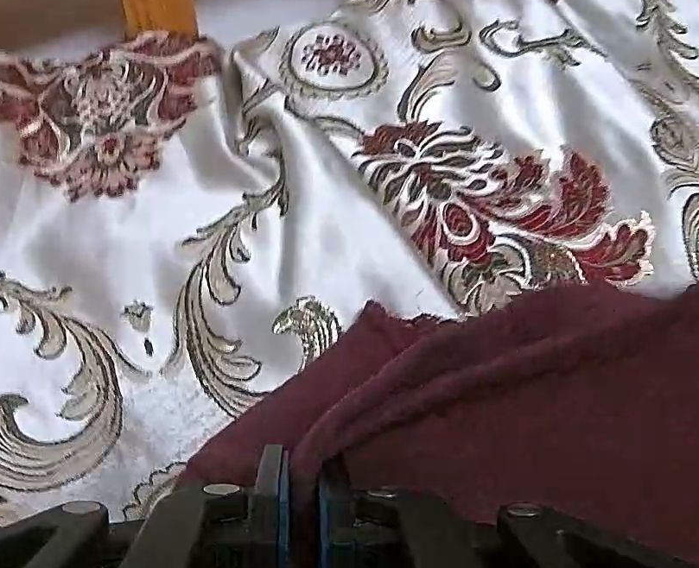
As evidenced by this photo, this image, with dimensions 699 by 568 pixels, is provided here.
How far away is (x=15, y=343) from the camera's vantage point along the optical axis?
245 millimetres

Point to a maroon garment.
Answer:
[683, 420]

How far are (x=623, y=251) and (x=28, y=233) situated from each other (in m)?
0.288

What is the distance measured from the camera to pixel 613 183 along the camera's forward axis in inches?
11.21

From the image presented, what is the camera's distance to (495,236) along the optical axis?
0.265 metres

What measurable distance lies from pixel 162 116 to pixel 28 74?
100 millimetres

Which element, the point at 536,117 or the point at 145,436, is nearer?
the point at 145,436

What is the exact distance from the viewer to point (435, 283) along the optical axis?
0.833 feet

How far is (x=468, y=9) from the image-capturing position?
1.273 feet

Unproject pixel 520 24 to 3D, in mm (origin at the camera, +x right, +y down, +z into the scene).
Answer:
(106, -159, 363)

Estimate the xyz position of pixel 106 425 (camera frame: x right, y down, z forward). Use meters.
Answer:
(-0.091, 0.053, 0.225)

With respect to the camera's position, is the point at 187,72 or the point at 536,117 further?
the point at 187,72

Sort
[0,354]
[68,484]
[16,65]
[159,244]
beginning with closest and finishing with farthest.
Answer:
[68,484]
[0,354]
[159,244]
[16,65]

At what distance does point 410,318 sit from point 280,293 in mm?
53

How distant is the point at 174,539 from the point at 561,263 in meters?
0.216

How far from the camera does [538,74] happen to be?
331mm

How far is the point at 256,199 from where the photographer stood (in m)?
0.295

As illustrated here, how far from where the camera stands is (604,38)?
0.351m
